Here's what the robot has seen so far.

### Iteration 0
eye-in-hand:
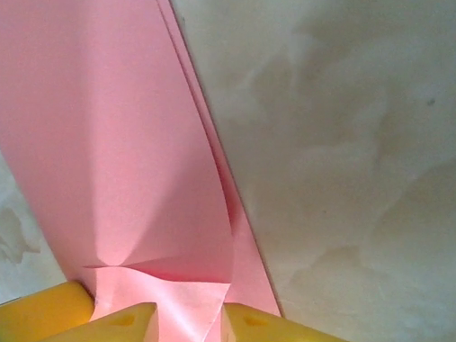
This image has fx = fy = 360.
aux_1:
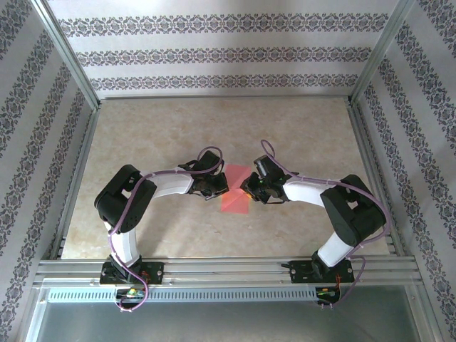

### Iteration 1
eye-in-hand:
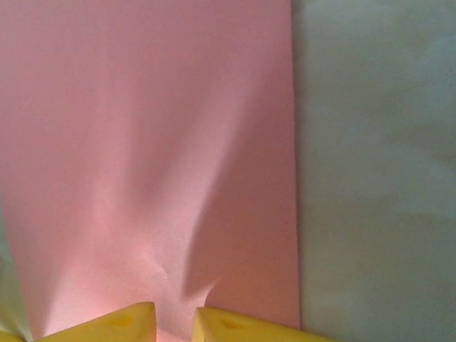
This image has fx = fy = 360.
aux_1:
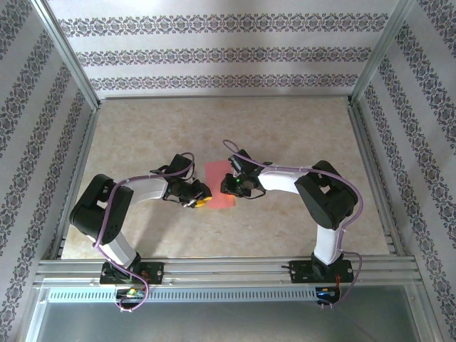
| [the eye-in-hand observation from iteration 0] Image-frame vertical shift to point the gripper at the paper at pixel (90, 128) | up |
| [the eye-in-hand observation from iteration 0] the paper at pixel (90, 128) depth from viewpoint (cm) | 10.7 |
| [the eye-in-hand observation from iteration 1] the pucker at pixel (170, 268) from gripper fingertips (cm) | 1.5 |
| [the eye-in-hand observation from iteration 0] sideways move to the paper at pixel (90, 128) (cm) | left: 3.0 |
